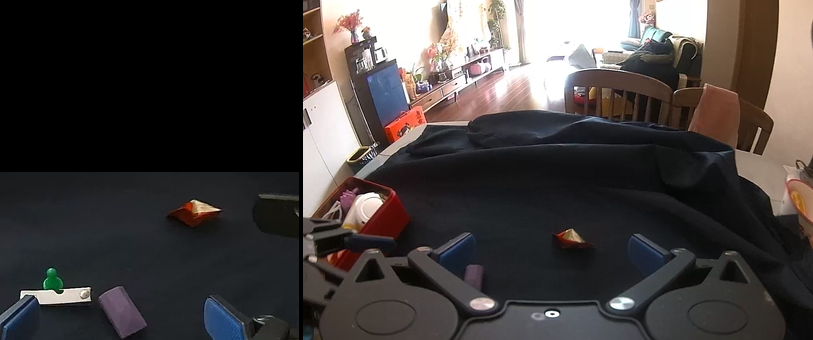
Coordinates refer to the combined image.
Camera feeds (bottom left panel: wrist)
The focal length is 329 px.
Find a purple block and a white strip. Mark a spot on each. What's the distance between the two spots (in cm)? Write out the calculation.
Purple block: at (122, 311), depth ≈ 23.5 cm
White strip: at (56, 296), depth ≈ 24.2 cm
Difference across the image ≈ 5.1 cm
Depth difference = 24.2 - 23.5 = 0.7 cm
Straight-line distance = √(difference across the image² + depth difference²) = √(5.1² + 0.7²) = 5.1 cm
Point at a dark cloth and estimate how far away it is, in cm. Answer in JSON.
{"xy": [83, 176], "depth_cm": 33.6}
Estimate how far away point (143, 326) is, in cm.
23.3
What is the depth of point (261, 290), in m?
0.273
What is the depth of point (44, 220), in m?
0.299
